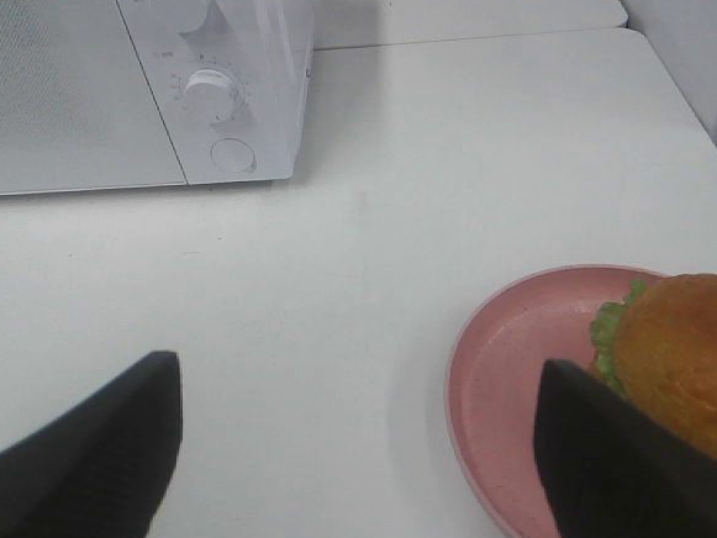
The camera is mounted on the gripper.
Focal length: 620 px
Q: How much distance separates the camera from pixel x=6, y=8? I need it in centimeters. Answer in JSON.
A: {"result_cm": 40.2}
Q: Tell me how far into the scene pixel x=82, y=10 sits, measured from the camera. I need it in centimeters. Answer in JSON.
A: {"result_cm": 40.6}
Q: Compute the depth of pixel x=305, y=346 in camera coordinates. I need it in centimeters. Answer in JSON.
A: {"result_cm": 42.7}
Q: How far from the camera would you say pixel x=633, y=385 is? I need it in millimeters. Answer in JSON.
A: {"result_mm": 315}
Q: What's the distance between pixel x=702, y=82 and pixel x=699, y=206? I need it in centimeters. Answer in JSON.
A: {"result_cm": 13.9}
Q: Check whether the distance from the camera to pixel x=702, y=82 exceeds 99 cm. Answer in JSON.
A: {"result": false}
